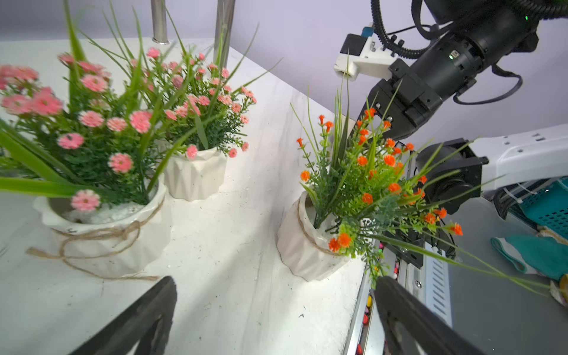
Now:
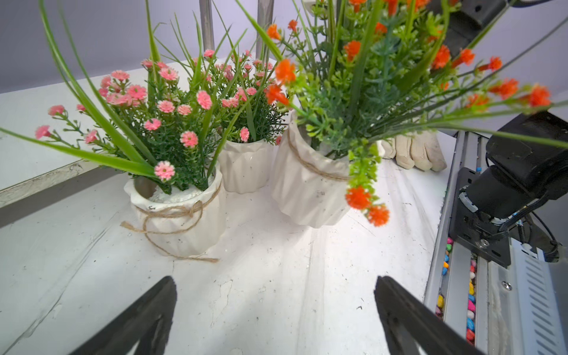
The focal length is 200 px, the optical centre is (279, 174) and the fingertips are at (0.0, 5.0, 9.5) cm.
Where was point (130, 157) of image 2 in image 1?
[39, 175]
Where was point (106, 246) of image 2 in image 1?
[8, 267]
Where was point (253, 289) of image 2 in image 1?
[197, 307]
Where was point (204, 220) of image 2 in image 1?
[142, 238]
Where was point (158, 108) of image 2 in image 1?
[80, 120]
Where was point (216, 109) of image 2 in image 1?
[160, 118]
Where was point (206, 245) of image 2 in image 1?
[144, 262]
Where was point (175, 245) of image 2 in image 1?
[104, 267]
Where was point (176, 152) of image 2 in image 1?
[105, 169]
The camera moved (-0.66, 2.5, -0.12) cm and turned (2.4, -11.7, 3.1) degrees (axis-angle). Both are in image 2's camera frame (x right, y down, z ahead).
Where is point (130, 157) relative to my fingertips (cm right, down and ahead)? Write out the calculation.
In image 1: (39, 175)
Lens distortion: small
With the camera's turn undone = (39, 175) rotated by (-2.4, 11.7, -3.1) degrees = (120, 192)
Shift in y = 192 − 157 = 35 px
Pixels from centre = 192 − 174 = 18 px
Depth = (focal length × move down − pixels from centre × move ahead) / shift = (200 × 2.5 − 18 × (-0.12)) / 35 = (500 − (-2.16)) / 35 = 502.16 / 35 = 14.3 cm
Right of the camera = (x − centre x) × depth / focal length = (130 − 279) × 14.3 / 200 = -10.7 cm
Down from the camera = (y − centre y) × depth / focal length = (157 − 174) × 14.3 / 200 = -1.2 cm
Offset = (right, down, depth) − fingertips = (-10.7, -1.2, 14.3) − (0.0, 5.0, 9.5) = (-10.7, -6.2, 4.8) cm
Is that point where the fingertips would close? no
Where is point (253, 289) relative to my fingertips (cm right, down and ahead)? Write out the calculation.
In image 1: (197, 307)
Lens distortion: small
With the camera's turn undone = (197, 307) rotated by (-2.4, 11.7, -3.1) degrees = (247, 314)
Shift in y = 314 − 289 = 25 px
Pixels from centre = 314 − 174 = 140 px
Depth = (focal length × move down − pixels from centre × move ahead) / shift = (200 × 2.5 − 140 × (-0.12)) / 25 = (500 − (-16.8)) / 25 = 516.8 / 25 = 20.7 cm
Right of the camera ≈ -2.7 cm
Down from the camera ≈ 11.1 cm
Offset = (right, down, depth) − fingertips = (-2.7, 11.1, 20.7) − (0.0, 5.0, 9.5) = (-2.7, 6.1, 11.2) cm
Is that point where the fingertips would close? no
